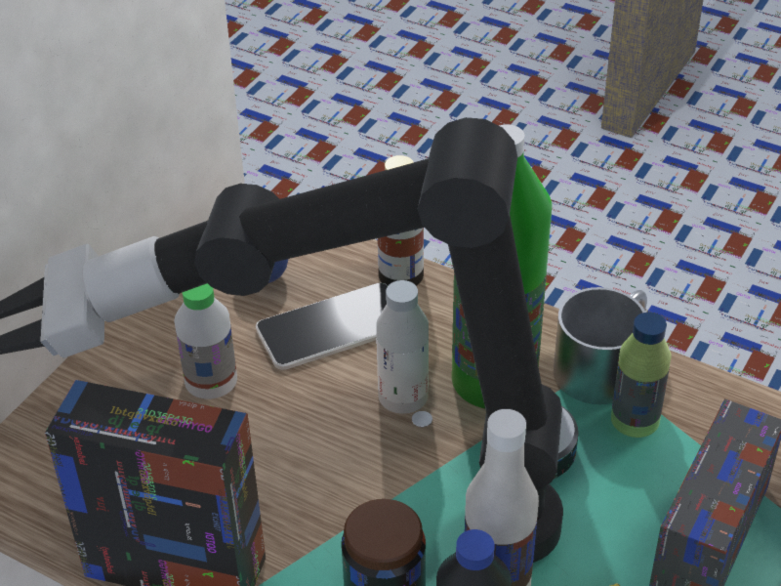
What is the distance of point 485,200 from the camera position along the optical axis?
100.2cm

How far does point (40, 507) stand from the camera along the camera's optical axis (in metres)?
1.340

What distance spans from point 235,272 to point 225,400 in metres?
0.283

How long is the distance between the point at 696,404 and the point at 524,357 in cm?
35.6

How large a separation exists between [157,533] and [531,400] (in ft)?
1.103

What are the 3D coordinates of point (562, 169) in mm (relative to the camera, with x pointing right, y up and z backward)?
(386, 277, -3176)

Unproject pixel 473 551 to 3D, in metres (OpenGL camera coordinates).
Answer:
(0.065, -0.202, -1.107)

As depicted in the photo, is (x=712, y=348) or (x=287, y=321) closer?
(x=287, y=321)

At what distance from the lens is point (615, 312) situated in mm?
1445

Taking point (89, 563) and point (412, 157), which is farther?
point (412, 157)

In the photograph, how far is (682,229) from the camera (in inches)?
119.04

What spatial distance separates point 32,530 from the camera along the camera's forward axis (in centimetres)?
132.1

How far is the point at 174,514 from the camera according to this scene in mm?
1175

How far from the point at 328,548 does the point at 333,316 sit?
295mm

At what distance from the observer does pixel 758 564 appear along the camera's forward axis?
4.204 ft

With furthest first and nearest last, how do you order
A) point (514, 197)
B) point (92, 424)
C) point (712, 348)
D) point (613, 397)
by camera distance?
point (712, 348) > point (613, 397) > point (514, 197) > point (92, 424)

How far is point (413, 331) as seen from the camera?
1348mm
